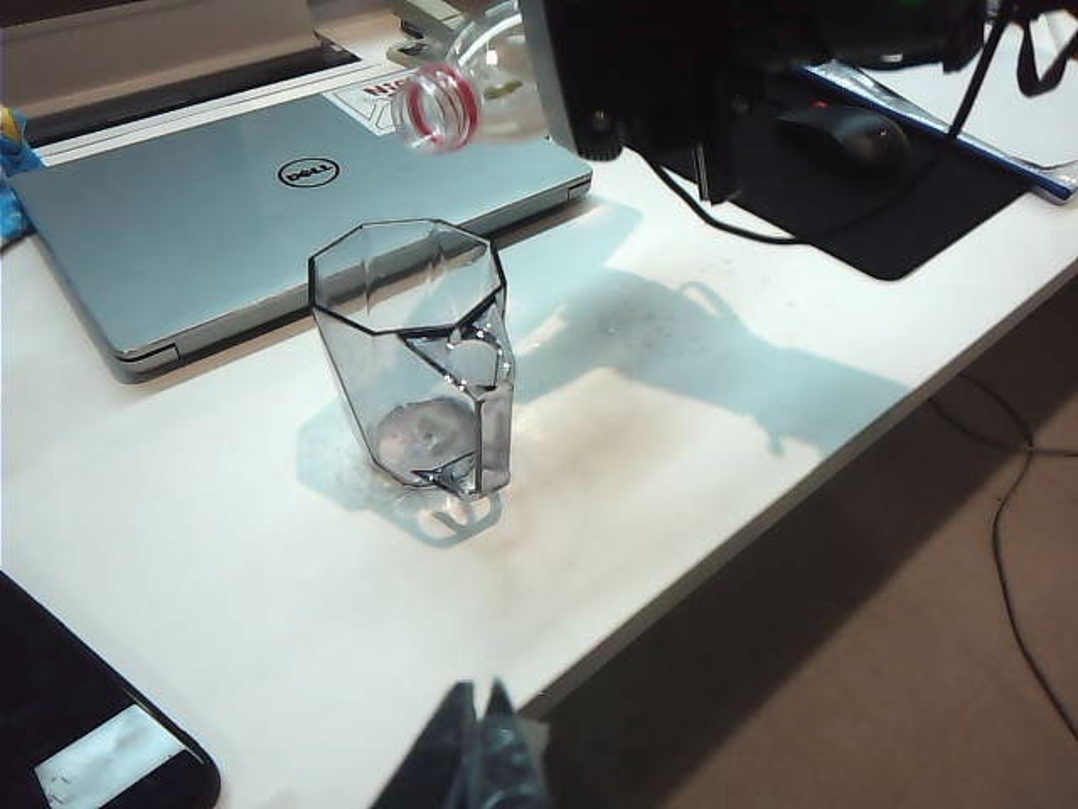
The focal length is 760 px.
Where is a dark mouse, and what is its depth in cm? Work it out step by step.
Position in the image: (859, 135)
Edges: (786, 113), (909, 154)
Size in the image = √((909 - 786)² + (154 - 113)²) = 130 px
Actual size ≈ 9.9 cm
Distance = focal length · actual size / size in the image = 760 · 9.9 / 130 = 57.9 cm
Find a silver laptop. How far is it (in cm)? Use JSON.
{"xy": [181, 236], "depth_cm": 46.0}
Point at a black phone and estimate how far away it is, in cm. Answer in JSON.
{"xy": [85, 742], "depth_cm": 26.5}
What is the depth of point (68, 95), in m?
0.641
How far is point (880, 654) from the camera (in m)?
1.109
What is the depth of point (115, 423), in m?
0.383
